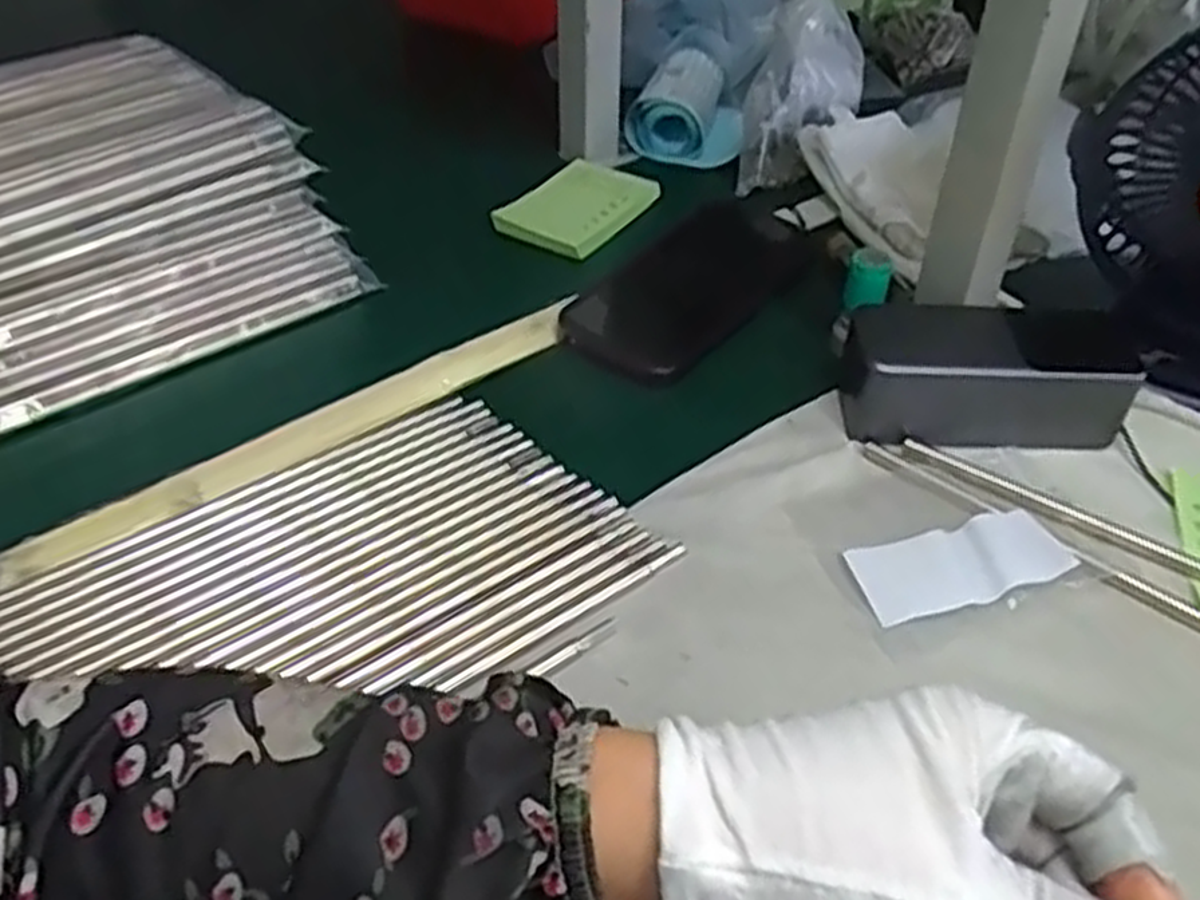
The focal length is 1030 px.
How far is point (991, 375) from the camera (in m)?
0.478
